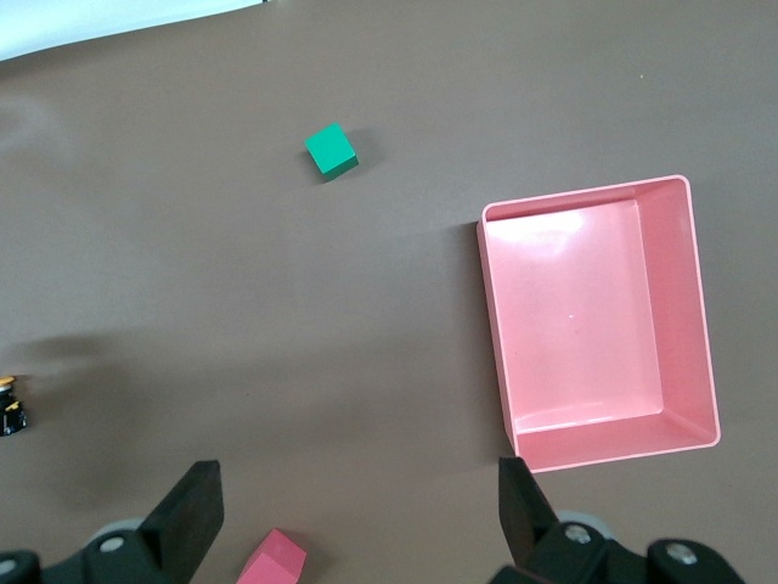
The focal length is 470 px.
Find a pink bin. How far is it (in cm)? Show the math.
Position in the image: (497, 326)
Edges: (580, 192), (619, 459)
Span in pixels = √((619 − 580)² + (459 − 192)²) = 270 px
Real span ≈ 32.6 cm
Depth = focal length × real span ÷ span in pixels = 470 × 32.6 ÷ 270 = 56.7 cm
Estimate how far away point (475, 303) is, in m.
0.643
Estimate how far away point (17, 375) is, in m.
0.658
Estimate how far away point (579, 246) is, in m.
0.636
